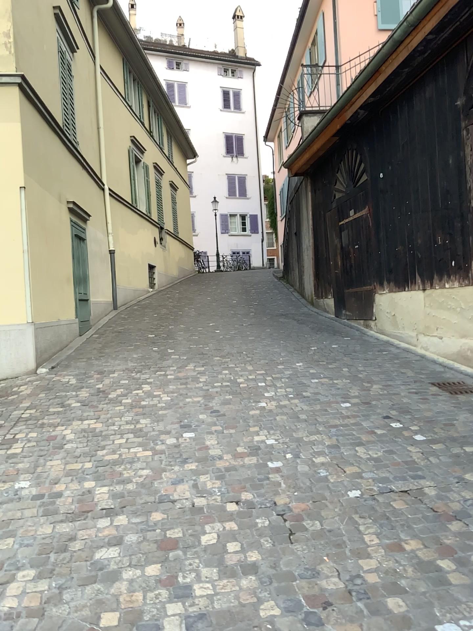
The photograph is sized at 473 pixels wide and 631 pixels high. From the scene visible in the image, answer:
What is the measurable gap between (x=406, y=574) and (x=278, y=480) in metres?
1.12

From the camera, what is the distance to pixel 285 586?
2.29m

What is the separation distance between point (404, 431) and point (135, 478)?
208 cm

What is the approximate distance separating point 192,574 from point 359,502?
1106 millimetres

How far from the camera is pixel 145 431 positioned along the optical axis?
4316mm

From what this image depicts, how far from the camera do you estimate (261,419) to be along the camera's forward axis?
457 centimetres

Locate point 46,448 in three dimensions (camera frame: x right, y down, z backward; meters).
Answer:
(-1.44, 1.02, -3.97)

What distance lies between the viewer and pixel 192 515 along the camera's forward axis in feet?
9.61

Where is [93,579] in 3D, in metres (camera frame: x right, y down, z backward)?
(-0.65, 1.20, -2.38)

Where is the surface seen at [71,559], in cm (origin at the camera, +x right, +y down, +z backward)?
(-80, 119, -254)

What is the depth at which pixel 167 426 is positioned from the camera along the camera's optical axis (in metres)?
4.43

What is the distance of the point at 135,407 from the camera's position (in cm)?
498

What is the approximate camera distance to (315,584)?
2301 millimetres

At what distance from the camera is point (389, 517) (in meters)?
2.84

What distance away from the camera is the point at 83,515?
2.97m
